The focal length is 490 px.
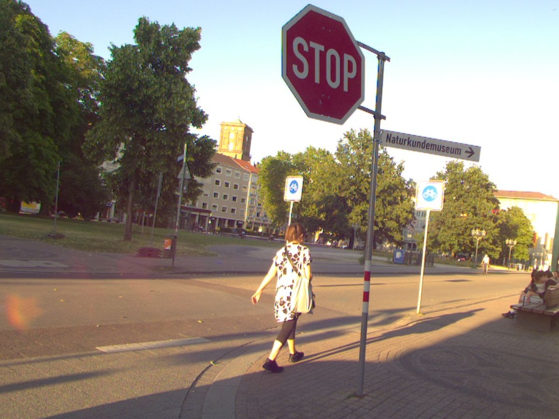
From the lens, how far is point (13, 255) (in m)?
14.2

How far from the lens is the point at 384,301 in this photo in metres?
13.3

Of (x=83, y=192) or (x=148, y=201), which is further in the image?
(x=83, y=192)

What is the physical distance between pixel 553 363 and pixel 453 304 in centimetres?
711

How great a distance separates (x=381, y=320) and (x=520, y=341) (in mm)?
2936

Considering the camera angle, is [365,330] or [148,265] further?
[148,265]

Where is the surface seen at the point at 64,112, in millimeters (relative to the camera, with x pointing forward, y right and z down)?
(38553, -15330, -6653)

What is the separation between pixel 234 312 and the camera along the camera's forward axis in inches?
359

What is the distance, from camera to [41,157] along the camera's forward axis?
36.2 m

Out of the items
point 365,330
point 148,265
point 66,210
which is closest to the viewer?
point 365,330

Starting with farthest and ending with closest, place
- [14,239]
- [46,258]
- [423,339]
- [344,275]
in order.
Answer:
[344,275] → [14,239] → [46,258] → [423,339]

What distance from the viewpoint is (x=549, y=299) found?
30.5 ft

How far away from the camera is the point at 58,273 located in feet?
40.8

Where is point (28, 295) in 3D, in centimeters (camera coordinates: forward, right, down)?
(837, -395, 135)

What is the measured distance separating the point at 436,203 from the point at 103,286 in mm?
7333

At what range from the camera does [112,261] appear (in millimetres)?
15857

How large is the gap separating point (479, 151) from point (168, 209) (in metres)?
19.3

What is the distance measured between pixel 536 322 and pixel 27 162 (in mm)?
34929

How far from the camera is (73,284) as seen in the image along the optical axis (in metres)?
10.3

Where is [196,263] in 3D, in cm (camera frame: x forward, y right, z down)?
(1865, -301, 194)

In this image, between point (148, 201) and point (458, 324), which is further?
point (148, 201)

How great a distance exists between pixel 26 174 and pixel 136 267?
24.5m

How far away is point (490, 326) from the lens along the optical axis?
30.9 ft
